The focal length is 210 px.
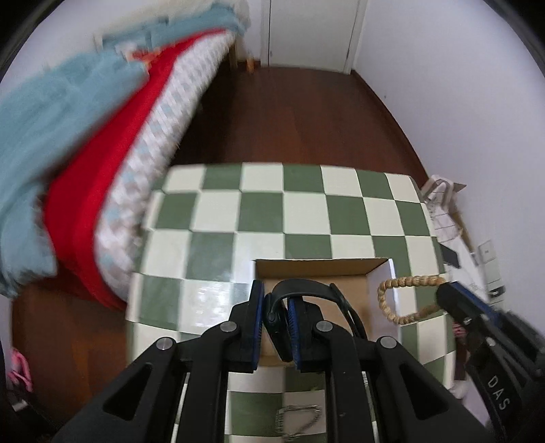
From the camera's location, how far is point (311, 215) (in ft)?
1.126

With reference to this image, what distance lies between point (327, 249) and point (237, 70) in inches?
80.15

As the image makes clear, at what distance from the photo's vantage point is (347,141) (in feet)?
3.601

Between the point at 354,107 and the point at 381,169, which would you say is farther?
the point at 354,107

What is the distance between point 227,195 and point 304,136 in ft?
2.976

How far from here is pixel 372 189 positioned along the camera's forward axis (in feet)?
1.239

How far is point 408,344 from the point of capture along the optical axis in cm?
24.9

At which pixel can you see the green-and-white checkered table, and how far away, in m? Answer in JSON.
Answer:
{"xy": [273, 208], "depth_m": 0.346}

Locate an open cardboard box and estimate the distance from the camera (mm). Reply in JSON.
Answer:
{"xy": [320, 269], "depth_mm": 279}

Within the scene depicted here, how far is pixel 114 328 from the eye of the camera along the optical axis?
0.589m

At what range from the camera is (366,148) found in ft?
3.573

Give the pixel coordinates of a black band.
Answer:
[300,290]

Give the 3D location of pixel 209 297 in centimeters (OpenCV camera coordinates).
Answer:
(-9.2, 9.5, 27.7)

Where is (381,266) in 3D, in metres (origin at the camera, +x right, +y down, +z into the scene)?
(0.149, 0.050, 0.261)

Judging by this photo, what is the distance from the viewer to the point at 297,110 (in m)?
1.211

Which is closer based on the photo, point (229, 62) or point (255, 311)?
point (255, 311)

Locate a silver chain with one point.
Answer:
(296, 423)

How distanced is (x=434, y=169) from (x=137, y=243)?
1302 mm

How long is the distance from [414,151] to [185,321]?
4.563 feet

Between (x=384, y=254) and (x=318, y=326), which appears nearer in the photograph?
(x=318, y=326)

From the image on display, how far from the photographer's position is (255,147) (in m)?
1.026
